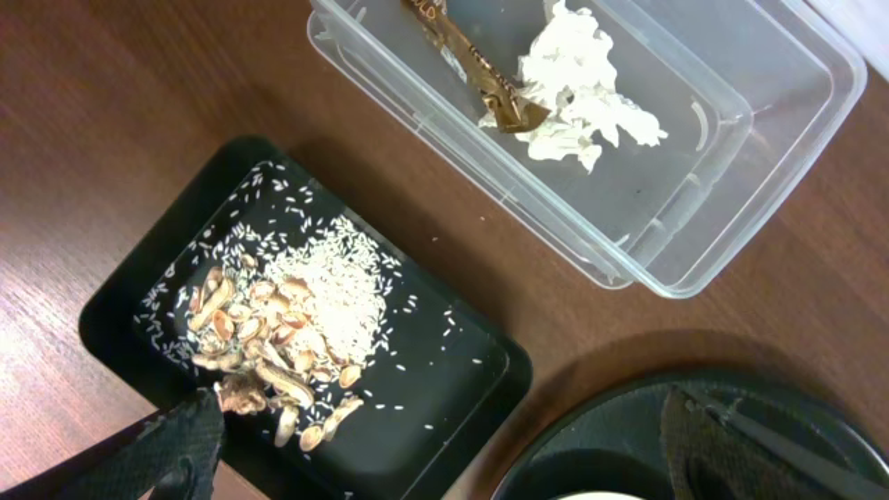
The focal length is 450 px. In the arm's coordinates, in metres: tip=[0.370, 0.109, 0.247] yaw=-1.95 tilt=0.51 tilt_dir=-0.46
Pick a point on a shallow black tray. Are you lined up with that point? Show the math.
Shallow black tray: at (391, 459)
Where the gripper would land: (429, 314)
Gap right in the picture: about -0.028 m
Gap up in the picture: about -0.110 m
Picture right, in the arm's axes = (cos(yaw), sin(yaw)) = (cos(-1.95), sin(-1.95)) = (-0.370, -0.929)
Picture up, in the arm's axes = (-sin(yaw), cos(yaw)) = (0.929, -0.370)
Move = gap right * picture right + gap up * picture up = -0.028 * (-0.370, -0.929) + (-0.110) * (0.929, -0.370) = (-0.092, 0.067) m
Goal = tip + move = (0.370, 0.109) + (-0.092, 0.067) = (0.278, 0.176) m
Distance to move = sqrt((-0.092)^2 + 0.067^2) = 0.114 m
Lined up (within 0.02 m)? 0.114 >= 0.02, so no
